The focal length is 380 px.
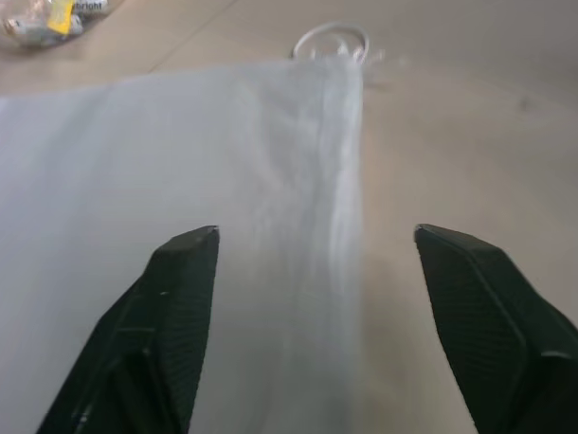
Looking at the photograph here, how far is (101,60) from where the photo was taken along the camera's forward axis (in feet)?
0.832

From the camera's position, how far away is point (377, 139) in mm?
164

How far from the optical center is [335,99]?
0.601ft

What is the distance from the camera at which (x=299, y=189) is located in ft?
0.495

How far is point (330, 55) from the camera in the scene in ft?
0.682

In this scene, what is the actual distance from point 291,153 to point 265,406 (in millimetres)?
102

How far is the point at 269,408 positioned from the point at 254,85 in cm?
15.9

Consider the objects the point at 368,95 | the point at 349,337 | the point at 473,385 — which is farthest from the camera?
the point at 368,95

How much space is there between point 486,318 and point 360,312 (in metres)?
0.048

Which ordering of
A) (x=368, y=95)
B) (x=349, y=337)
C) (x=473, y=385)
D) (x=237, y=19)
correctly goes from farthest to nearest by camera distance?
(x=237, y=19) > (x=368, y=95) > (x=349, y=337) > (x=473, y=385)

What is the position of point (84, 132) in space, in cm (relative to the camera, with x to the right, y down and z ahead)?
(-11.1, -4.6, 20.1)

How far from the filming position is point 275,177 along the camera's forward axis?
156 mm

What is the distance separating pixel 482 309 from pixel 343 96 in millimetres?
140

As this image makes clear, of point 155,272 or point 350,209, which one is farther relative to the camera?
point 350,209

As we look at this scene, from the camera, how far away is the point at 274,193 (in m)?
0.151

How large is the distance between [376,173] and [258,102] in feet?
0.245

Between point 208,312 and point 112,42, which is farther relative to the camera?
point 112,42

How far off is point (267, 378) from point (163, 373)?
0.154 ft

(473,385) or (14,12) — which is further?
(14,12)

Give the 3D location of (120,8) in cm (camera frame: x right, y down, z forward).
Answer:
(-13.6, -17.0, 29.8)

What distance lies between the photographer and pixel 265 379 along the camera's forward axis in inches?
4.02

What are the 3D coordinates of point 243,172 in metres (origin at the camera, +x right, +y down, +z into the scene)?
(-0.019, -0.019, 0.160)

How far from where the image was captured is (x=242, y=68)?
0.704ft
